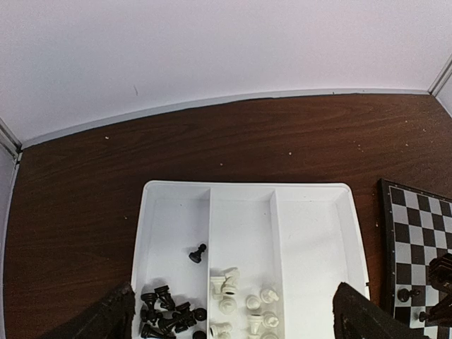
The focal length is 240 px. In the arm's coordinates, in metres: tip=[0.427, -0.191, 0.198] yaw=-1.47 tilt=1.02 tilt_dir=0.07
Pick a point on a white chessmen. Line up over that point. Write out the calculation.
White chessmen: pixel (269, 296)
Spot straight below the gripper: (224, 310)
Gap right in the picture ~ 0.047 m
Gap up in the picture ~ 0.014 m
Picture right, in the arm's axes = (cos(yaw), sin(yaw)) = (cos(-1.47), sin(-1.47)) = (0.101, -0.995)
Picture up, in the arm's axes = (-sin(yaw), cos(yaw)) = (0.995, 0.101)
Move = gap right * picture right + gap up * picture up = 0.047 * (0.101, -0.995) + 0.014 * (0.995, 0.101) = (0.019, -0.045) m
Target = tip + move = (0.427, -0.191) + (0.019, -0.045) = (0.446, -0.236) m
Distance to move = sqrt(0.019**2 + (-0.045)**2) = 0.049 m
Already lined up (within 0.02 m)? 0.049 >= 0.02, so no
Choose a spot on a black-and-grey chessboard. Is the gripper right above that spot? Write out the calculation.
Black-and-grey chessboard: pixel (418, 215)
Spot straight below the gripper: (224, 310)
Gap right in the picture ~ 0.312 m
Gap up in the picture ~ 0.111 m
Picture right, in the arm's axes = (cos(yaw), sin(yaw)) = (cos(-1.47), sin(-1.47)) = (0.101, -0.995)
Picture up, in the arm's axes = (-sin(yaw), cos(yaw)) = (0.995, 0.101)
Move = gap right * picture right + gap up * picture up = 0.312 * (0.101, -0.995) + 0.111 * (0.995, 0.101) = (0.142, -0.299) m
Target = tip + move = (0.427, -0.191) + (0.142, -0.299) = (0.569, -0.490) m
Distance to move = sqrt(0.142**2 + (-0.299)**2) = 0.331 m
Lined up (within 0.02 m)? 0.331 >= 0.02, so no
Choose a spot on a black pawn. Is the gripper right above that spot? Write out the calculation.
Black pawn: pixel (195, 256)
Spot straight below the gripper: (224, 310)
Gap right in the picture ~ -0.037 m
Gap up in the picture ~ 0.062 m
Picture right, in the arm's axes = (cos(yaw), sin(yaw)) = (cos(-1.47), sin(-1.47)) = (0.101, -0.995)
Picture up, in the arm's axes = (-sin(yaw), cos(yaw)) = (0.995, 0.101)
Move = gap right * picture right + gap up * picture up = -0.037 * (0.101, -0.995) + 0.062 * (0.995, 0.101) = (0.058, 0.043) m
Target = tip + move = (0.427, -0.191) + (0.058, 0.043) = (0.485, -0.148) m
Distance to move = sqrt(0.058**2 + 0.043**2) = 0.072 m
Lined up (within 0.02 m)? 0.072 >= 0.02, so no
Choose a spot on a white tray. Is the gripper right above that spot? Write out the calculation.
White tray: pixel (291, 236)
Spot straight below the gripper: (224, 310)
Gap right in the picture ~ 0.084 m
Gap up in the picture ~ 0.093 m
Picture right, in the arm's axes = (cos(yaw), sin(yaw)) = (cos(-1.47), sin(-1.47)) = (0.101, -0.995)
Picture up, in the arm's axes = (-sin(yaw), cos(yaw)) = (0.995, 0.101)
Move = gap right * picture right + gap up * picture up = 0.084 * (0.101, -0.995) + 0.093 * (0.995, 0.101) = (0.101, -0.074) m
Target = tip + move = (0.427, -0.191) + (0.101, -0.074) = (0.528, -0.265) m
Distance to move = sqrt(0.101**2 + (-0.074)**2) = 0.125 m
Lined up (within 0.02 m)? 0.125 >= 0.02, so no
